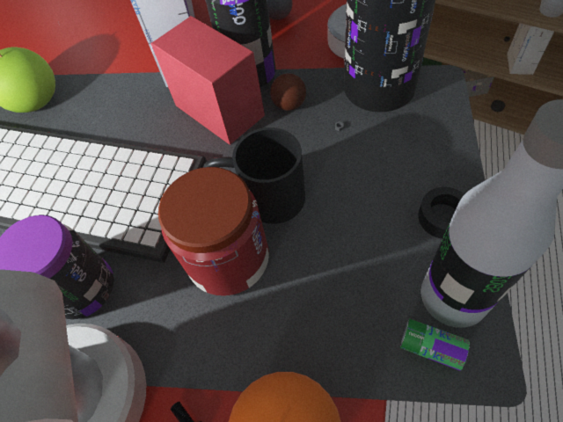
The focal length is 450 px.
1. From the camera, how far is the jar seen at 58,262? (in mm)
360
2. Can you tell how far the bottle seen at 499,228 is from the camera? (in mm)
267
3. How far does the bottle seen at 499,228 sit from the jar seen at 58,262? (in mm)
324
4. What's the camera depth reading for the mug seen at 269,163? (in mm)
479
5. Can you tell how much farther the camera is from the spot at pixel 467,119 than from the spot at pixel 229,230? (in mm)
168
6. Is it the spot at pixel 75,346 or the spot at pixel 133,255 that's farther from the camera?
spot at pixel 133,255
